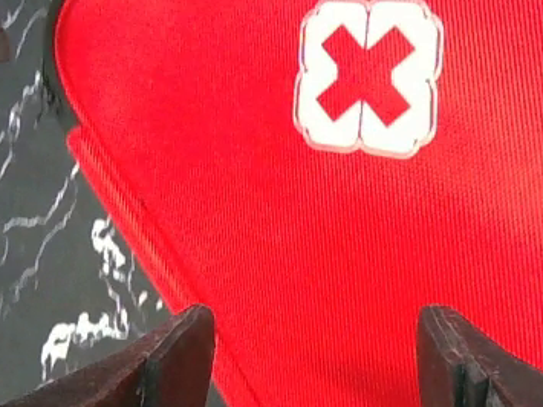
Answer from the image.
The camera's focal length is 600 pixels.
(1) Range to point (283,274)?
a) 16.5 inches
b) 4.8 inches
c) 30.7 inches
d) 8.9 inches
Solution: d) 8.9 inches
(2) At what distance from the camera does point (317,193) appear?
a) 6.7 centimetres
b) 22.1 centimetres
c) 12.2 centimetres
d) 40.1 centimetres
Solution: b) 22.1 centimetres
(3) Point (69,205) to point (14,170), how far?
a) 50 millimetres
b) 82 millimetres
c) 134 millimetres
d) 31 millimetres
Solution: a) 50 millimetres
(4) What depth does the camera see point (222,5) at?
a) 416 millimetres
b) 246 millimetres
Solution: b) 246 millimetres
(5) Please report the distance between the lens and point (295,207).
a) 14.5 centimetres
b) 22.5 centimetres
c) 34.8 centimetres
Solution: b) 22.5 centimetres
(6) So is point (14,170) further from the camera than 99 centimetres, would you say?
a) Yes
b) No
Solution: b) No
